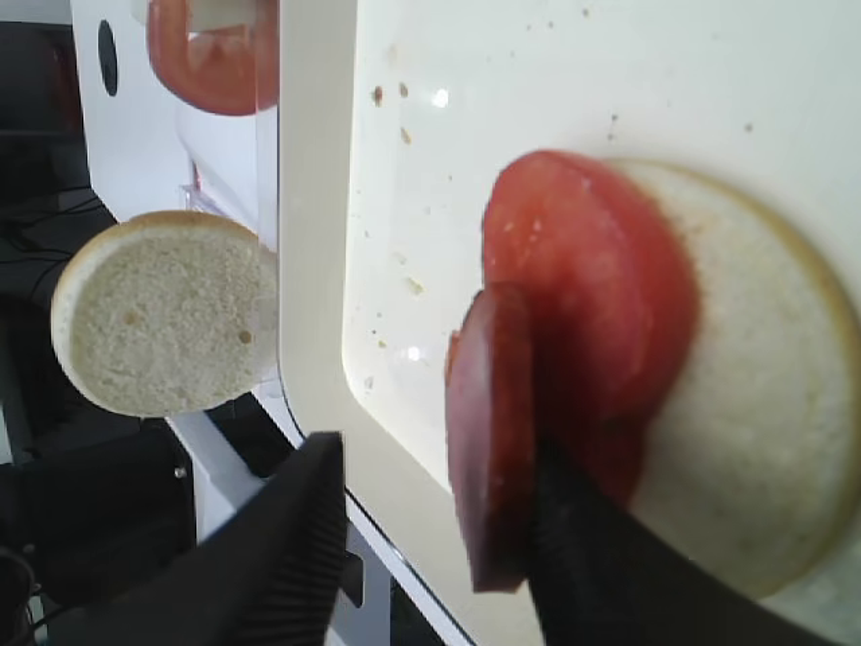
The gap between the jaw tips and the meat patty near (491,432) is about 2 cm.
